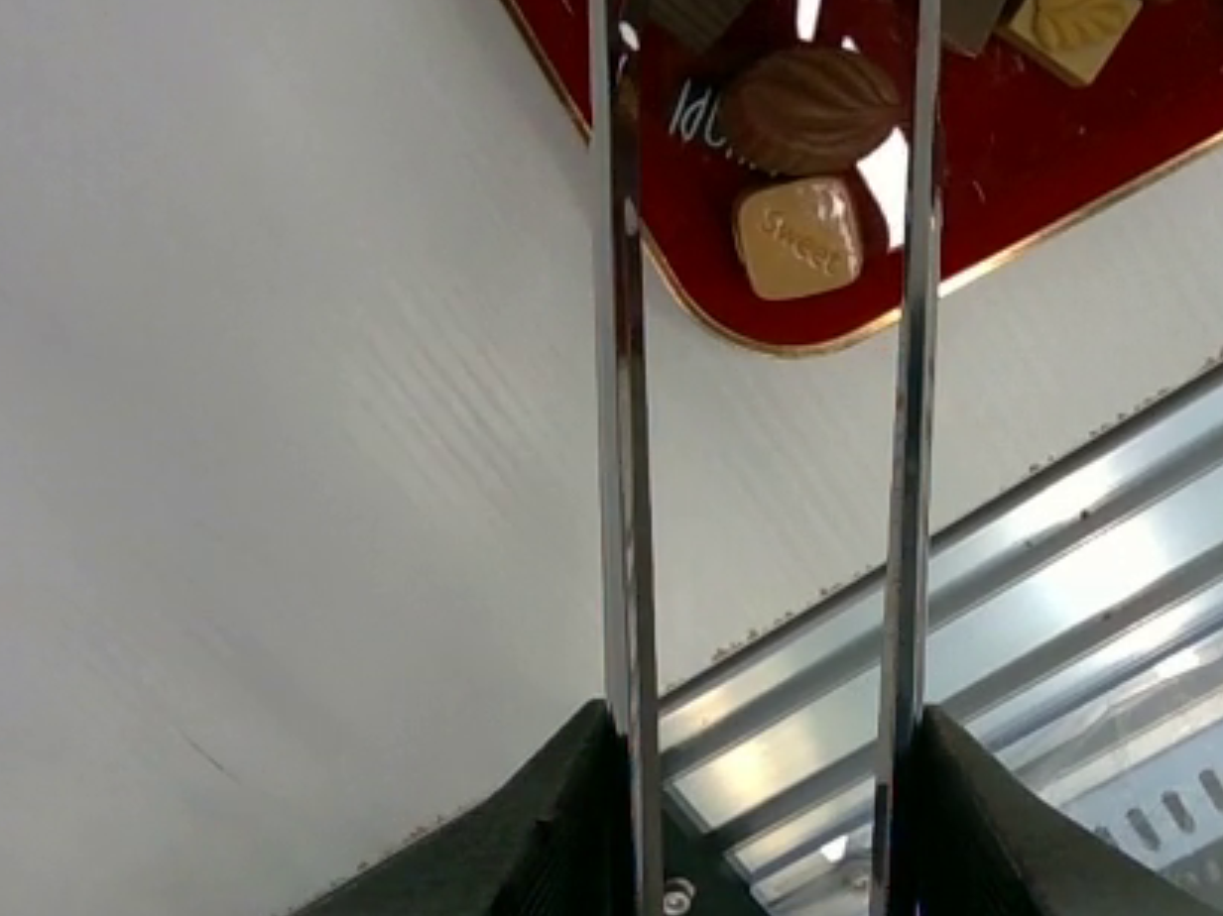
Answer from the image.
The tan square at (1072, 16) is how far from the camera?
22.3cm
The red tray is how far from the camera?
24.7cm
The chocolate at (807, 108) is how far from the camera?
22.7cm
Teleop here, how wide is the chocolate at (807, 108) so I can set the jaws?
2.4cm
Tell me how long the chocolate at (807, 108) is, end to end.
3.6cm
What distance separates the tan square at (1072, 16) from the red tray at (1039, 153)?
3.0cm
